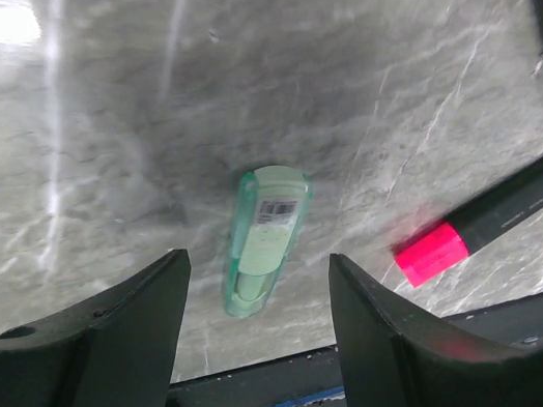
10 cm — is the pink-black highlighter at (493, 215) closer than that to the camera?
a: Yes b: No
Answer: b
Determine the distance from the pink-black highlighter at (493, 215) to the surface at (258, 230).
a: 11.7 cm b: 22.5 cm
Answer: a
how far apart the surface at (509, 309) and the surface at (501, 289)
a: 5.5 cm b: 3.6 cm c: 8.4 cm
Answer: b
